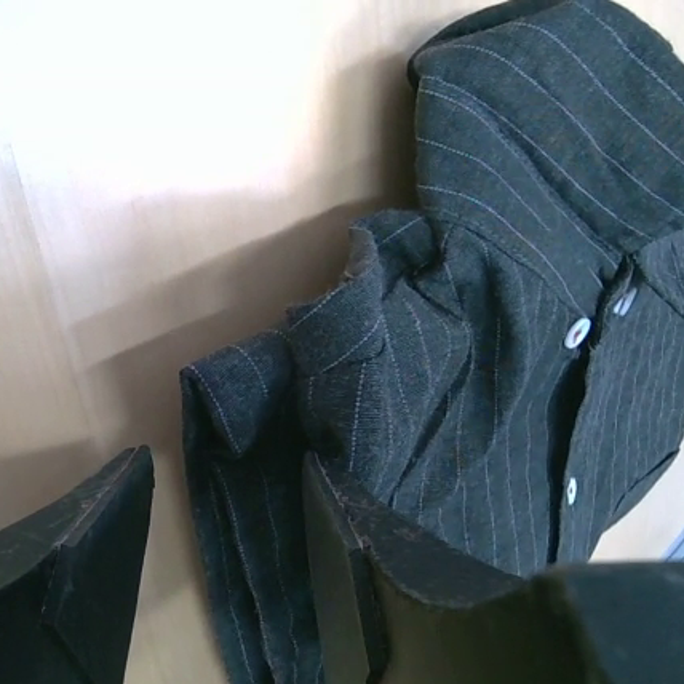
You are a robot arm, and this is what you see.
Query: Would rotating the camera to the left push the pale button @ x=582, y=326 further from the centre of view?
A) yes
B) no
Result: A)
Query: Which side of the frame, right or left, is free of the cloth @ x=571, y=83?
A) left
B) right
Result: A)
